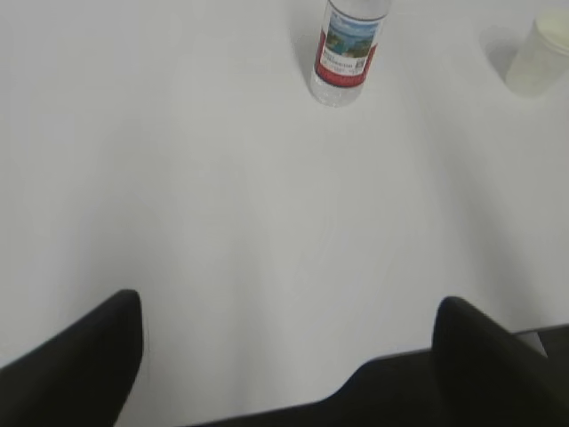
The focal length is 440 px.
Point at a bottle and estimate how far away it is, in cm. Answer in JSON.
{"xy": [352, 24], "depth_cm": 42.3}
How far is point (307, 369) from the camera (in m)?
0.361
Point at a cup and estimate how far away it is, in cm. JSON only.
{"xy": [540, 62], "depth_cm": 51.2}
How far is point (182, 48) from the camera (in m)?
0.544
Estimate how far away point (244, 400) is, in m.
0.344
